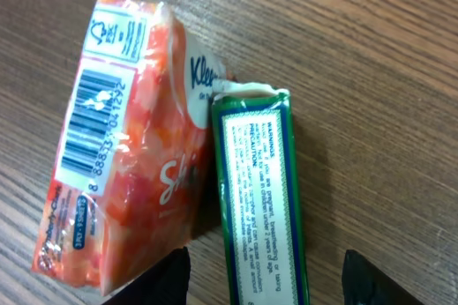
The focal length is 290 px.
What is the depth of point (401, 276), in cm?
11.0
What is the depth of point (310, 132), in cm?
11.5
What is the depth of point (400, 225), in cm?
11.0
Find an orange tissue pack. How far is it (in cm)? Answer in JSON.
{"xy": [133, 152], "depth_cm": 6.9}
